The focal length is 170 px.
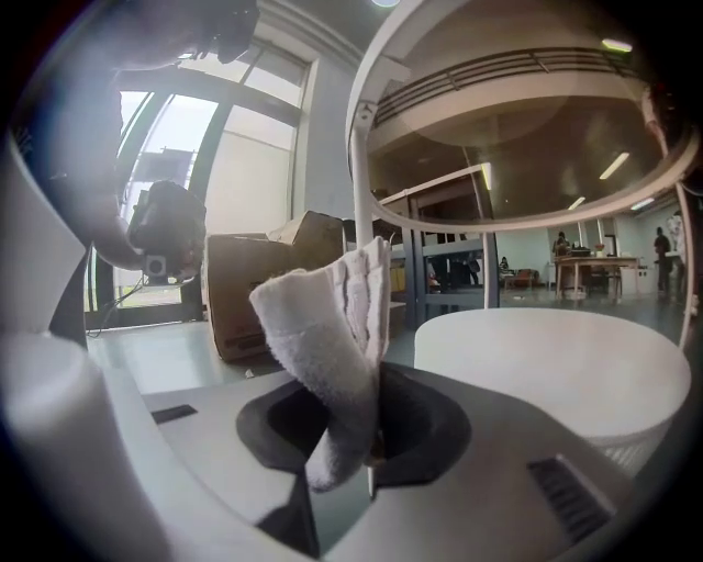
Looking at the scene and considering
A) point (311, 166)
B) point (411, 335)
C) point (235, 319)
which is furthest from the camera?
point (311, 166)

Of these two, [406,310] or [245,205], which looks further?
[245,205]

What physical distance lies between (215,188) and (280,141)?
1.128 m

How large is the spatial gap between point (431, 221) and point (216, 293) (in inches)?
30.46

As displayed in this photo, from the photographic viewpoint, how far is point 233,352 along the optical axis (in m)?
0.529

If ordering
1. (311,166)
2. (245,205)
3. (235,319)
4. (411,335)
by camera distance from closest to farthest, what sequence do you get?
(235,319)
(411,335)
(245,205)
(311,166)

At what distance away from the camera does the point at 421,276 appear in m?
0.854

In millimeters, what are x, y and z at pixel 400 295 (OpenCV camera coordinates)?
(274, 92, 980)

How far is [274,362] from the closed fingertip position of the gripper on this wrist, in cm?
59.8

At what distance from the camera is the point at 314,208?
1691mm

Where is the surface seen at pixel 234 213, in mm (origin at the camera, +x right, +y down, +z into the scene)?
(-1210, -674, 1372)

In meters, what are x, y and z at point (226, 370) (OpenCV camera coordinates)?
(-0.454, 0.319, 0.454)

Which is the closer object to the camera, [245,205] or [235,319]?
[235,319]

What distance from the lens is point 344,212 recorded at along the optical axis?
2030mm

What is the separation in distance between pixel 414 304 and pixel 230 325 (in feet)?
2.915

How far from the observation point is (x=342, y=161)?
2006mm

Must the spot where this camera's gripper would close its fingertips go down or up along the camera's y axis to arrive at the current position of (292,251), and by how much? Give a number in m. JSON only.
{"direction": "up", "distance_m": 0.193}

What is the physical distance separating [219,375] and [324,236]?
826mm

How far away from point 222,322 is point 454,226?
87.3cm

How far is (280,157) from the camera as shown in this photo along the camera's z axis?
1715 millimetres

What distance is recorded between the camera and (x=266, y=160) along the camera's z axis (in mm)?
1581

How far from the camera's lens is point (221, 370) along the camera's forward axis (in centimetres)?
44.9

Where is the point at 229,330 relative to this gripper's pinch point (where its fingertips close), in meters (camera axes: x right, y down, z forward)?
(-0.476, 0.140, 0.421)

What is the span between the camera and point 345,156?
2052 mm

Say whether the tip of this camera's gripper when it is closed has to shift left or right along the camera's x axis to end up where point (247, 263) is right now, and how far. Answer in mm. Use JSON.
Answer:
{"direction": "left", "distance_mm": 431}

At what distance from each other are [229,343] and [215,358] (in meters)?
0.123

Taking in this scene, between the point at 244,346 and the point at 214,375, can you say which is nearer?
the point at 214,375
